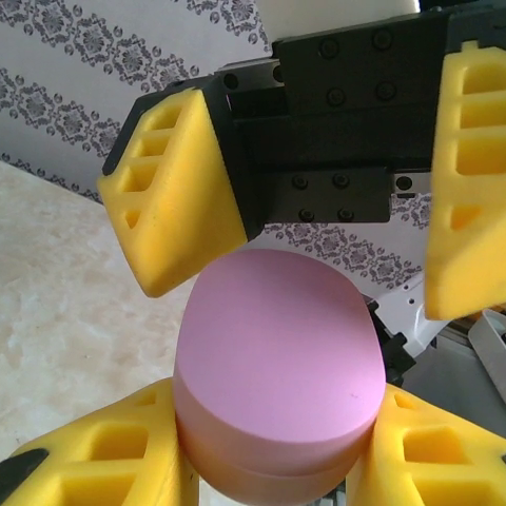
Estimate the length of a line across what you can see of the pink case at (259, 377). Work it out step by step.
Real size ≈ 3.8 cm
Edge pixels: (174, 377), (385, 377)
Apparent size = 385 − 174 = 211 px
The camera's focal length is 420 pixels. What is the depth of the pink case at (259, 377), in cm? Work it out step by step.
Depth = focal length × real size ÷ apparent size = 420 × 3.8 ÷ 211 = 7.6 cm
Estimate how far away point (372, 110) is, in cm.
13.6
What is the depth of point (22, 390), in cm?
36.4
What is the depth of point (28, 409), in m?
0.354
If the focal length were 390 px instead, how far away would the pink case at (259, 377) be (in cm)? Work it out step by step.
Depth = focal length × real size ÷ apparent size = 390 × 3.8 ÷ 211 = 7.0 cm
